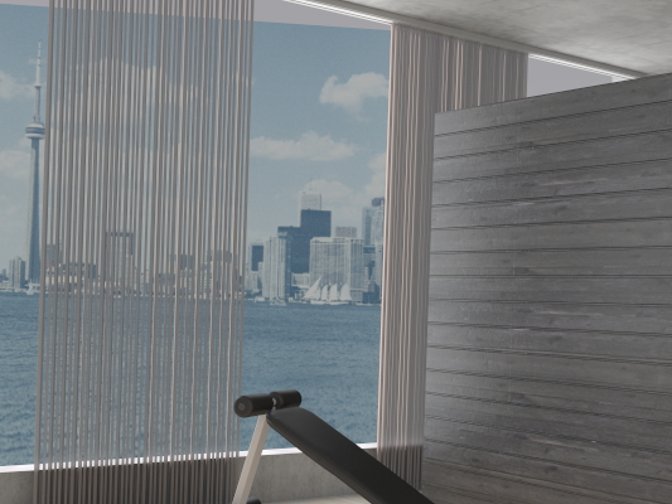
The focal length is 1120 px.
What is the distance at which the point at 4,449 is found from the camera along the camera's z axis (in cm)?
3410

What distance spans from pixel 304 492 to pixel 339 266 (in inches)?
1150

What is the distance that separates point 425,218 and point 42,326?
241 centimetres

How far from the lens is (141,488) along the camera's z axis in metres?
5.61

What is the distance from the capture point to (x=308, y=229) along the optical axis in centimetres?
3533

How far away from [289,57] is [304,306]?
784 cm

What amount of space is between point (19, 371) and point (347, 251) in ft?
35.1

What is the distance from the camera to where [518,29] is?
264 inches

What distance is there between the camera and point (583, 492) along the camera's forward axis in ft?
16.6

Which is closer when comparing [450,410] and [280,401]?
[280,401]

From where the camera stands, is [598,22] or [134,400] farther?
[598,22]

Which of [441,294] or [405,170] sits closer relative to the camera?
[441,294]

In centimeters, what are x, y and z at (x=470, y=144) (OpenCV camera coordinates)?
(70, -56, 583)

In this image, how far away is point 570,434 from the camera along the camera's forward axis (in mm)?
5149

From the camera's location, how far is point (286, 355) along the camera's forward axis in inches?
1380

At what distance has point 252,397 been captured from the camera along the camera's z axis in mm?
4122

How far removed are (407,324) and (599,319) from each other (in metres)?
1.68

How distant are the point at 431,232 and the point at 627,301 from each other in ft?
4.57

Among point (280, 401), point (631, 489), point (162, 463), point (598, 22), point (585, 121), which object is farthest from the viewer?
point (598, 22)

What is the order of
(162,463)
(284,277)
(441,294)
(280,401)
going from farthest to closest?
(284,277)
(441,294)
(162,463)
(280,401)

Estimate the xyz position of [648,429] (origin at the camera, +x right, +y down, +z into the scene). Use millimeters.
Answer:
(1362, 771, 4790)

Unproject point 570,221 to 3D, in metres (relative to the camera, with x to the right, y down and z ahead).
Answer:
(1.10, -0.14, 5.24)

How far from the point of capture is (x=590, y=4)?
6094 millimetres
